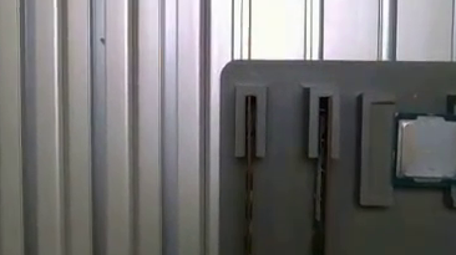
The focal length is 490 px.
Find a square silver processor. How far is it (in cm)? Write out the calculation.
Position in the image: (429, 138)
Opposite edges: (429, 116), (429, 182)
Size in pixels = 182 - 116 = 66 px
True size ≈ 3.3 cm
Depth = focal length × true size / size in pixels = 490 × 3.3 / 66 = 24.5 cm
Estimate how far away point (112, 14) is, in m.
0.269
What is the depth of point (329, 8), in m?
0.263
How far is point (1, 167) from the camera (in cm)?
27.6
